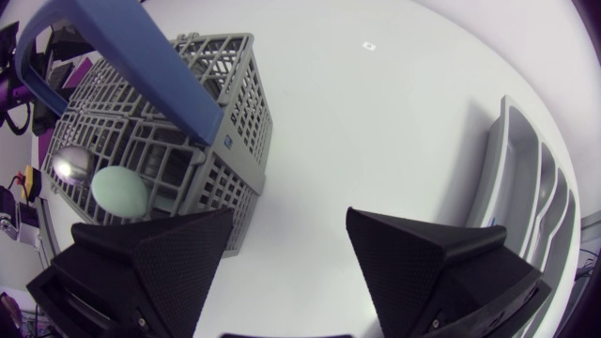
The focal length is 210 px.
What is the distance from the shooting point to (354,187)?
198 millimetres

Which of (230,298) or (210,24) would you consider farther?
(210,24)

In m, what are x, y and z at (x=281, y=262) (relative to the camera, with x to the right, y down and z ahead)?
(-0.010, 0.095, 0.178)

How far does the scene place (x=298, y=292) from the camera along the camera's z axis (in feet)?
0.55

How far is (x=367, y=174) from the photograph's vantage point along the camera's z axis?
0.663 feet

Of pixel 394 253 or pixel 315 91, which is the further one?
pixel 315 91

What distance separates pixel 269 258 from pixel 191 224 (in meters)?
0.14

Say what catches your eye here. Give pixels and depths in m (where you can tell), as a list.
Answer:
- green spoon (119, 191): 0.072 m
- metal spoon (72, 164)

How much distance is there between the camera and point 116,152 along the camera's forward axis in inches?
3.84

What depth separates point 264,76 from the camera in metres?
0.26

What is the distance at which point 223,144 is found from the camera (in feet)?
0.35

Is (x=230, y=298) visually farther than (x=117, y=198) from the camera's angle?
Yes

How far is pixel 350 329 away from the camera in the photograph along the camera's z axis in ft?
0.48

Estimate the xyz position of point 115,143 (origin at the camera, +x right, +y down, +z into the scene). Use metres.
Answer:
(-0.108, -0.009, 0.098)

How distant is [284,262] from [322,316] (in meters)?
0.07

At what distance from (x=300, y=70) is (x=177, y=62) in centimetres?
21.5

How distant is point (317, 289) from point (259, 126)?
155 millimetres

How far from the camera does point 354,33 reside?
284 millimetres
